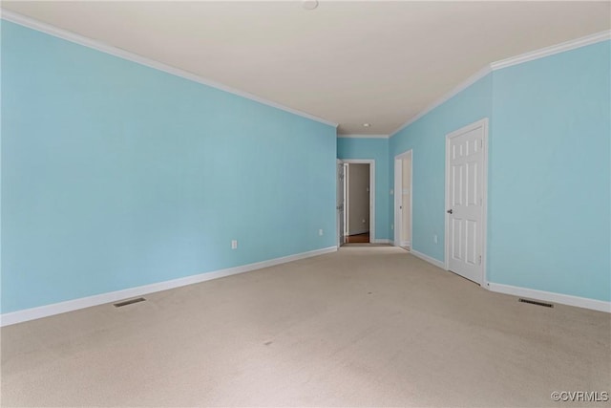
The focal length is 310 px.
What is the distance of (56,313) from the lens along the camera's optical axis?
280 cm

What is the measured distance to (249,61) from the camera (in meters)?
3.42

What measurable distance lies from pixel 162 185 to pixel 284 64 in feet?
6.45

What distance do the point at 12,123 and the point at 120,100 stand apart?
92 cm

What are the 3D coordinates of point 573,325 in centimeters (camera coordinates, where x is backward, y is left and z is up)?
(-258, -223, -101)

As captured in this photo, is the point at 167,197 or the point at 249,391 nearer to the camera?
the point at 249,391

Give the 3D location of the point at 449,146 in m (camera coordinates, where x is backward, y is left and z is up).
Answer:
(-4.54, -2.11, 0.84)

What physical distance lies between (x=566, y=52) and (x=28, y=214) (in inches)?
207

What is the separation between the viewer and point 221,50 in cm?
316

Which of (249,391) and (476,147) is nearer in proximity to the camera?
(249,391)

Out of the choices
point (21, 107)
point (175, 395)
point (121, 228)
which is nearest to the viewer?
point (175, 395)

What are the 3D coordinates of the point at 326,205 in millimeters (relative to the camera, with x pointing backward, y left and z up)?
(-6008, -399, -37)

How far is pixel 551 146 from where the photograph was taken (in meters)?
3.17

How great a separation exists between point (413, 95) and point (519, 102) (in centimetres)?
148

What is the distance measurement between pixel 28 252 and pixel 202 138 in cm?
211

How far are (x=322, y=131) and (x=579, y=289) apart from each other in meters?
4.37

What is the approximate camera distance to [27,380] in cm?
180

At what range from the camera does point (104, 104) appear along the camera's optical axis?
3.11m

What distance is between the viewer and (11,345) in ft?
7.27

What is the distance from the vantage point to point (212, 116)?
408 centimetres

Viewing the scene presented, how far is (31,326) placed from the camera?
255cm

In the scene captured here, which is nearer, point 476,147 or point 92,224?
point 92,224

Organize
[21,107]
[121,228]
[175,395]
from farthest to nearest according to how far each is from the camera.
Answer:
[121,228] → [21,107] → [175,395]
